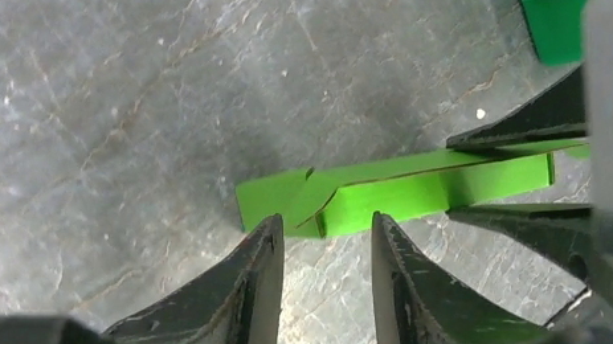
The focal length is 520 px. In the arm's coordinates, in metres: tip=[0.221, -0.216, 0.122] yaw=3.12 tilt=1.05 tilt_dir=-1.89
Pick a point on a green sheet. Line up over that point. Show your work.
Green sheet: pixel (321, 204)
Where the gripper would land: (325, 230)
Error right in the image ~ 0.014 m
Error up in the image ~ 0.009 m
Image right, in the arm's axes = (cos(yaw), sin(yaw)) = (cos(3.12), sin(3.12)) = (-1.000, 0.022)
Image up, in the arm's axes = (-sin(yaw), cos(yaw)) = (-0.022, -1.000)
Move = error right * image right + error up * image up = 0.014 * (-1.000, 0.022) + 0.009 * (-0.022, -1.000) = (-0.014, -0.009) m
New position = tip + move = (0.221, -0.216) + (-0.014, -0.009) = (0.207, -0.225) m
Length of the move = sqrt((-0.014)**2 + (-0.009)**2) = 0.017 m
Lined up to begin with (within 0.02 m)? 0.017 < 0.02, so yes
